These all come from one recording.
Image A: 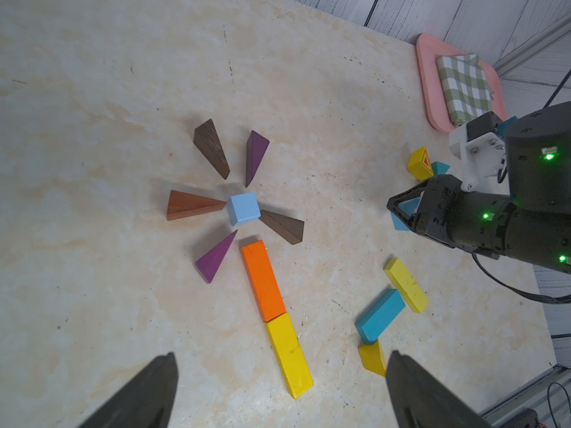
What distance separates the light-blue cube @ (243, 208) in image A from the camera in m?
about 0.277 m
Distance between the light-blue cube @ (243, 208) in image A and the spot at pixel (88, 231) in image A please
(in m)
about 0.158 m
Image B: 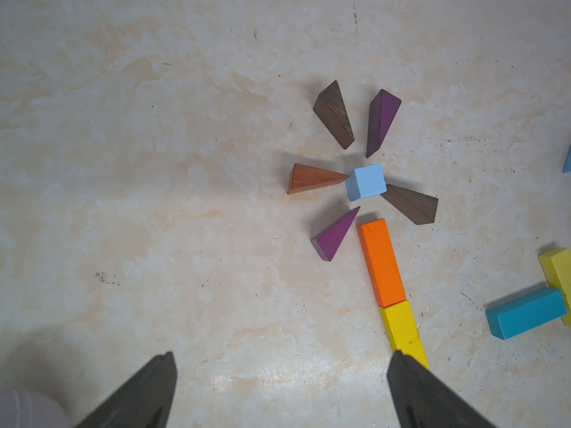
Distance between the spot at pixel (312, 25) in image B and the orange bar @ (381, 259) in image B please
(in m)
about 0.267 m
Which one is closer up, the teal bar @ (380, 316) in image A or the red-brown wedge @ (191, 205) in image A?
the red-brown wedge
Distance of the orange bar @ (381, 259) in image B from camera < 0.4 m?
yes
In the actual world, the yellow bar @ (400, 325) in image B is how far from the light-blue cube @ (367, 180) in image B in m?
about 0.151 m
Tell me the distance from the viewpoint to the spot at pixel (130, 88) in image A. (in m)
about 0.281 m
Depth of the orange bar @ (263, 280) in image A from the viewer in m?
about 0.284 m
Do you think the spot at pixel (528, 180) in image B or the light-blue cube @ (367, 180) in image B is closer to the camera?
the light-blue cube @ (367, 180) in image B
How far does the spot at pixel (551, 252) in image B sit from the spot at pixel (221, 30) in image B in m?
about 0.467 m
